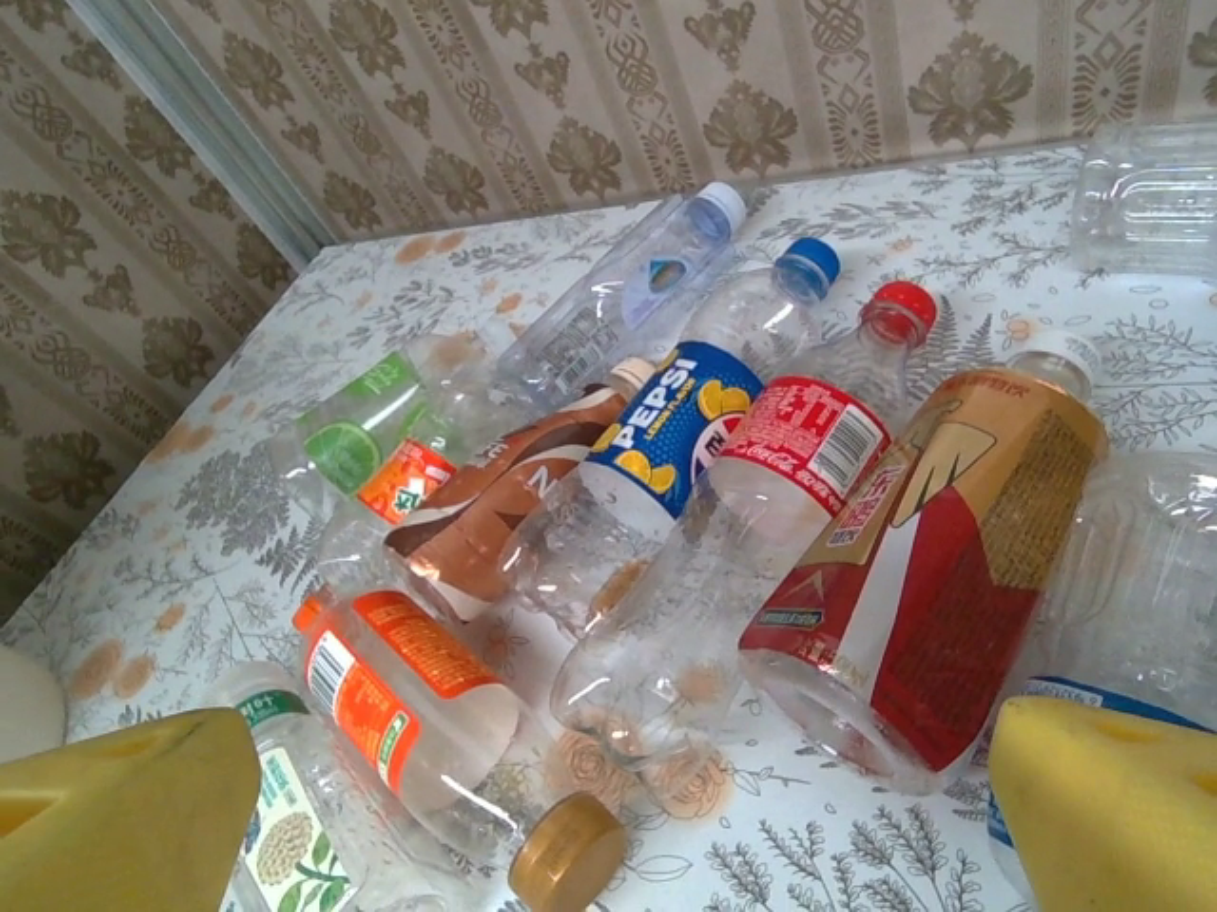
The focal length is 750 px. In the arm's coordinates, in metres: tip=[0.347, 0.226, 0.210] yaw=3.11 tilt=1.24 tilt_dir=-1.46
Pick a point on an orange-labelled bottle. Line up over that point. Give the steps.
Orange-labelled bottle: at (390, 703)
Going straight down, the gripper lands: below the picture
Offset right in the picture ~ -0.148 m
Offset up in the picture ~ 0.089 m
Picture right, in the arm's axes = (cos(yaw), sin(yaw)) = (cos(3.11), sin(3.11)) = (-1.000, 0.032)
Picture up, in the arm's axes = (-sin(yaw), cos(yaw)) = (-0.032, -1.000)
Move = offset right * picture right + offset up * picture up = -0.148 * (-1.000, 0.032) + 0.089 * (-0.032, -1.000) = (0.145, -0.094) m
Target = tip + move = (0.347, 0.226) + (0.145, -0.094) = (0.492, 0.132) m
Length of the move = sqrt(0.145**2 + (-0.094)**2) = 0.173 m
Already lined up (within 0.02 m)? 0.173 >= 0.02, so no
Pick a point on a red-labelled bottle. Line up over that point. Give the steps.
Red-labelled bottle: at (790, 475)
Going straight down, the gripper lands: below the picture
Offset right in the picture ~ 0.016 m
Offset up in the picture ~ 0.147 m
Picture right, in the arm's axes = (cos(yaw), sin(yaw)) = (cos(3.11), sin(3.11)) = (-1.000, 0.032)
Picture up, in the arm's axes = (-sin(yaw), cos(yaw)) = (-0.032, -1.000)
Move = offset right * picture right + offset up * picture up = 0.016 * (-1.000, 0.032) + 0.147 * (-0.032, -1.000) = (-0.021, -0.146) m
Target = tip + move = (0.347, 0.226) + (-0.021, -0.146) = (0.326, 0.080) m
Length of the move = sqrt((-0.021)**2 + (-0.146)**2) = 0.148 m
Already lined up (within 0.02 m)? 0.148 >= 0.02, so no
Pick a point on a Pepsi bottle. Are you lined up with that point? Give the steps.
Pepsi bottle: at (666, 447)
Going straight down, the gripper lands: below the picture
Offset right in the picture ~ -0.031 m
Offset up in the picture ~ 0.182 m
Picture right, in the arm's axes = (cos(yaw), sin(yaw)) = (cos(3.11), sin(3.11)) = (-1.000, 0.032)
Picture up, in the arm's axes = (-sin(yaw), cos(yaw)) = (-0.032, -1.000)
Move = offset right * picture right + offset up * picture up = -0.031 * (-1.000, 0.032) + 0.182 * (-0.032, -1.000) = (0.025, -0.183) m
Target = tip + move = (0.347, 0.226) + (0.025, -0.183) = (0.372, 0.043) m
Length of the move = sqrt(0.025**2 + (-0.183)**2) = 0.185 m
Lined up (within 0.02 m)? 0.185 >= 0.02, so no
